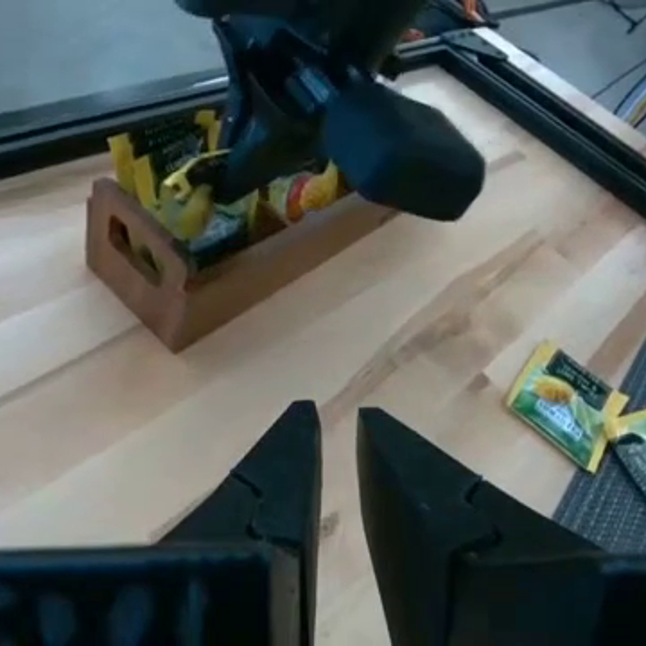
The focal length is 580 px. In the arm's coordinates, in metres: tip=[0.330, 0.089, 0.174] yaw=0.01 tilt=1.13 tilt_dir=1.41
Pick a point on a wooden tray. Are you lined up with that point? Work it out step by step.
Wooden tray: at (182, 298)
Spot straight below the gripper: below the picture
Gap right in the picture: about -0.025 m
Gap up in the picture: about 0.142 m
Picture right, in the arm's axes = (cos(yaw), sin(yaw)) = (cos(0.01), sin(0.01)) = (1.000, 0.010)
Picture up, in the arm's axes = (-sin(yaw), cos(yaw)) = (-0.010, 1.000)
Move = gap right * picture right + gap up * picture up = -0.025 * (1.000, 0.010) + 0.142 * (-0.010, 1.000) = (-0.026, 0.142) m
Target = tip + move = (0.330, 0.089) + (-0.026, 0.142) = (0.304, 0.231) m
Distance to move = sqrt((-0.026)^2 + 0.142^2) = 0.144 m
Lined up (within 0.02 m)? 0.144 >= 0.02, so no
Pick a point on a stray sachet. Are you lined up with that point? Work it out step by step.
Stray sachet: at (564, 401)
Spot straight below the gripper: below the picture
Gap right in the picture: about 0.222 m
Gap up in the picture: about 0.155 m
Picture right, in the arm's axes = (cos(yaw), sin(yaw)) = (cos(0.01), sin(0.01)) = (1.000, 0.010)
Picture up, in the arm's axes = (-sin(yaw), cos(yaw)) = (-0.010, 1.000)
Move = gap right * picture right + gap up * picture up = 0.222 * (1.000, 0.010) + 0.155 * (-0.010, 1.000) = (0.220, 0.157) m
Target = tip + move = (0.330, 0.089) + (0.220, 0.157) = (0.550, 0.246) m
Distance to move = sqrt(0.220^2 + 0.157^2) = 0.270 m
Lined up (within 0.02 m)? 0.270 >= 0.02, so no
